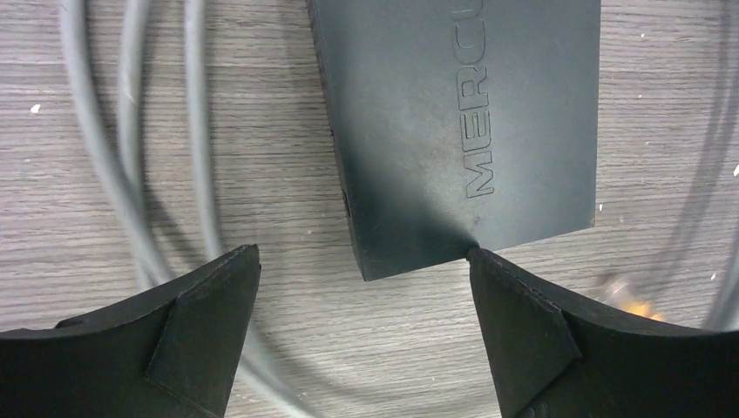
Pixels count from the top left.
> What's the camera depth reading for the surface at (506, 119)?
135 mm
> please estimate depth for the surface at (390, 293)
175 mm
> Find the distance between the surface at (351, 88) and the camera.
123 mm
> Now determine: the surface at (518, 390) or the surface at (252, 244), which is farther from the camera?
the surface at (252, 244)
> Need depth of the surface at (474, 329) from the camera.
190 mm
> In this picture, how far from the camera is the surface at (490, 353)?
125 mm
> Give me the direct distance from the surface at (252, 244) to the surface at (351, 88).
76 mm
